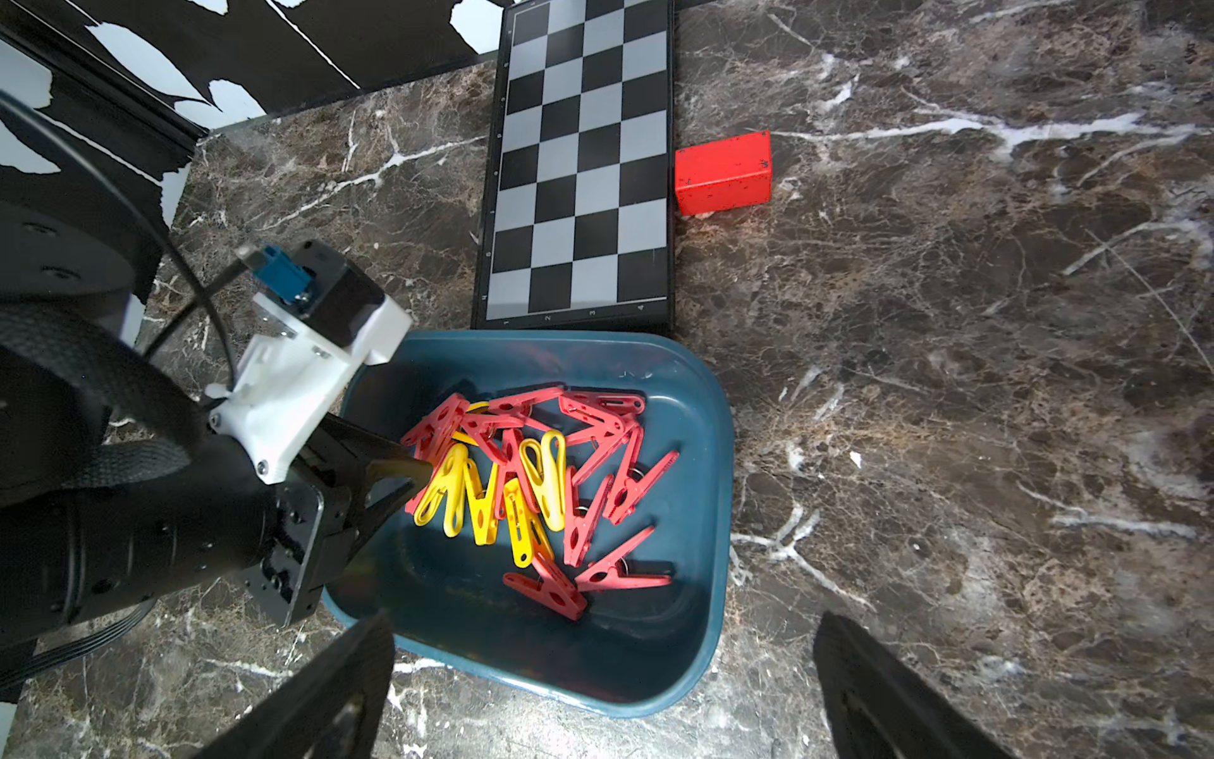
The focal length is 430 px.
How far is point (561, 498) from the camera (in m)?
0.271
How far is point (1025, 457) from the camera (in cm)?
21.1
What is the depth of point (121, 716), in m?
0.376
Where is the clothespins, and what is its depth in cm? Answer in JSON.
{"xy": [525, 486], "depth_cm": 28.2}
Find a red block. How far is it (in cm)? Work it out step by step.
Location: (723, 173)
Edges: (675, 184), (772, 165)
Span in the image = √((772 − 675)² + (184 − 165)²) = 99 px
Physical span ≈ 5.8 cm
Distance = focal length × physical span ÷ span in the image = 430 × 5.8 ÷ 99 = 25.2 cm
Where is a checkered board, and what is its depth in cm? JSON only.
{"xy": [581, 165], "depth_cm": 30.3}
